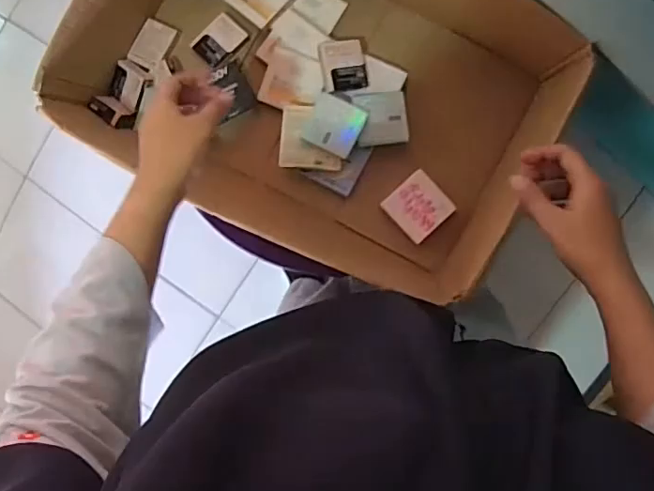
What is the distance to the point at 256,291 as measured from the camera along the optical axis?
4.213 feet

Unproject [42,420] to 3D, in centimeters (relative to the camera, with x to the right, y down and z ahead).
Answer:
(-17.1, 9.8, 30.3)

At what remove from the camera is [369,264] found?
77.3 centimetres

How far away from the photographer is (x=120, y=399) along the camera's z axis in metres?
0.361

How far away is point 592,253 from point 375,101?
0.400 m

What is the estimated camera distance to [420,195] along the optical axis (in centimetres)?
74.3

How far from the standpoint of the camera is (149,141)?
45.1 centimetres

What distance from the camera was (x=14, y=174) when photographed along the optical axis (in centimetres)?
126.0

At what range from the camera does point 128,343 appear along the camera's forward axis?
377 millimetres

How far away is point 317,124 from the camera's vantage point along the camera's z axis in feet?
2.361

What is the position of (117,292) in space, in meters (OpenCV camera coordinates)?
(-0.144, 0.029, 0.378)

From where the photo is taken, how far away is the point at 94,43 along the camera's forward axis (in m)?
0.678

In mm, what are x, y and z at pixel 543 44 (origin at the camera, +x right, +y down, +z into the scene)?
(253, -248, 629)
